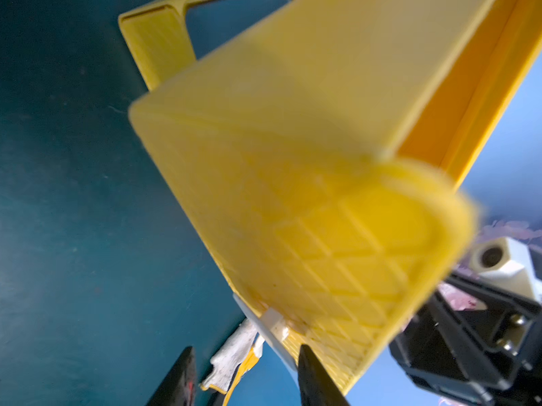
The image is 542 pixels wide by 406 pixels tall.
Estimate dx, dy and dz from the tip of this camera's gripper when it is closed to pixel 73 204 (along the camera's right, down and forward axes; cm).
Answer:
(-15.0, -5.4, 7.5)

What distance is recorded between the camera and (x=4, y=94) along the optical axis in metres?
0.123

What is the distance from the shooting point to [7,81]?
12.4cm

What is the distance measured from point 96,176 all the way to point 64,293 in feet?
0.337

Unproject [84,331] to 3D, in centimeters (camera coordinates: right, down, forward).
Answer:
(-18.7, 12.1, 20.2)

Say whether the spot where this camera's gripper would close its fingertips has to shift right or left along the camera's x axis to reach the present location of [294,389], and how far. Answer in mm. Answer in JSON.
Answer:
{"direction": "right", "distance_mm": 66}

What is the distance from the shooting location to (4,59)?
121 mm

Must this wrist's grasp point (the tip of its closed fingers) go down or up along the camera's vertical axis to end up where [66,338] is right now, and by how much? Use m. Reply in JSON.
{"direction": "down", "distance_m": 0.065}

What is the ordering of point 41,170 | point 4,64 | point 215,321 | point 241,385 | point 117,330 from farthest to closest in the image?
point 241,385
point 215,321
point 117,330
point 41,170
point 4,64

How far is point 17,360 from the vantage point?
0.529ft

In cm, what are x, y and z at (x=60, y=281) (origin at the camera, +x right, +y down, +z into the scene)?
(-18.2, 6.3, 17.3)

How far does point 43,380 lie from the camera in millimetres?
182

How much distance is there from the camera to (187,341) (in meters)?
0.351

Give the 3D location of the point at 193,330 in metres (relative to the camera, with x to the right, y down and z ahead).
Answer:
(-0.130, 0.200, 0.358)

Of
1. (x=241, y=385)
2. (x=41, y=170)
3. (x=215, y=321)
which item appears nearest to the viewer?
(x=41, y=170)

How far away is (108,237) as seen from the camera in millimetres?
198

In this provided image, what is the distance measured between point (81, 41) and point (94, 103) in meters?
0.036

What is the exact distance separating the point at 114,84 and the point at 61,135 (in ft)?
0.176

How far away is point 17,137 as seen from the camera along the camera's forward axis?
132mm

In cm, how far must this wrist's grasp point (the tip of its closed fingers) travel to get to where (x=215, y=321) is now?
35.9

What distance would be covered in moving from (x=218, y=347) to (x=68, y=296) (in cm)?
33.5

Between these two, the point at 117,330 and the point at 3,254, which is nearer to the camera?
the point at 3,254

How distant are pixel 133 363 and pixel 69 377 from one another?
7.7cm

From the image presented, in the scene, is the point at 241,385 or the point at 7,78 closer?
the point at 7,78

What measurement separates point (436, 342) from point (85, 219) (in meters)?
0.308

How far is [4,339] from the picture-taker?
0.151 m

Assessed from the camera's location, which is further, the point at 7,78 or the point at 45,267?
the point at 45,267
